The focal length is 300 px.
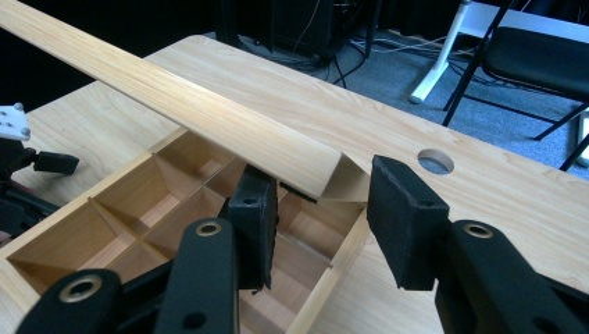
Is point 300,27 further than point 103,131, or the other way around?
point 300,27

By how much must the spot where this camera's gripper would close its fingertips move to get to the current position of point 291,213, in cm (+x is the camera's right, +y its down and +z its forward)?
(-1.1, 4.0, 20.9)

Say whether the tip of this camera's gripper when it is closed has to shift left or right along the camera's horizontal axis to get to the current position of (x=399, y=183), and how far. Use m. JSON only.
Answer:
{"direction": "right", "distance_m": 0.020}

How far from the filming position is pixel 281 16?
153.1 centimetres

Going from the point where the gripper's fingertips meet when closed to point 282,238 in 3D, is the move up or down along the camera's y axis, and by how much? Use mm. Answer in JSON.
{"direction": "down", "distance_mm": 48}

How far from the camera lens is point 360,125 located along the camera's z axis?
1.526 feet

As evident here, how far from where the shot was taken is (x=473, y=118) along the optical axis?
4.724 ft

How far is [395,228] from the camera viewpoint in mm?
84

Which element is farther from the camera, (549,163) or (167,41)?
(167,41)

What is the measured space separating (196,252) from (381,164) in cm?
6.1

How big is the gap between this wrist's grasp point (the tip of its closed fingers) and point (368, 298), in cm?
22.3

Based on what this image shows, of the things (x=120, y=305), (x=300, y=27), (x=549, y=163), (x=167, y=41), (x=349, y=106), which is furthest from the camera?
(x=300, y=27)

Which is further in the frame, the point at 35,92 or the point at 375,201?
the point at 35,92

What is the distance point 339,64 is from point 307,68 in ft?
0.668

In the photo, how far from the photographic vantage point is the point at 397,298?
0.955 feet

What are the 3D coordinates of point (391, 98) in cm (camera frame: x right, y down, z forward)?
(50.1, -35.7, 154.3)

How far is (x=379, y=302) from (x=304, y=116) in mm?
289

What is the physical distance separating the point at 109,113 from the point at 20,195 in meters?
0.215

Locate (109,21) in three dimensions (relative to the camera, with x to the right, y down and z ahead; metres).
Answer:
(-0.727, -0.577, 1.181)

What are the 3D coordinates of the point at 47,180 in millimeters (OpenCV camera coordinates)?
(-304, 15, 371)

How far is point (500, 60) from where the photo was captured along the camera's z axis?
966 millimetres

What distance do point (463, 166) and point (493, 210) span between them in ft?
0.242

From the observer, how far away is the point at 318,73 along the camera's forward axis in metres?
1.655

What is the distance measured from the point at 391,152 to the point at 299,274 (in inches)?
9.29

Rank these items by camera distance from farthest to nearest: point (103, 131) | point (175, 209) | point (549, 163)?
1. point (549, 163)
2. point (103, 131)
3. point (175, 209)

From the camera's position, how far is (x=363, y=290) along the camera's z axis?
0.969 ft

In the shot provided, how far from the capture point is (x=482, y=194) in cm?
38.3
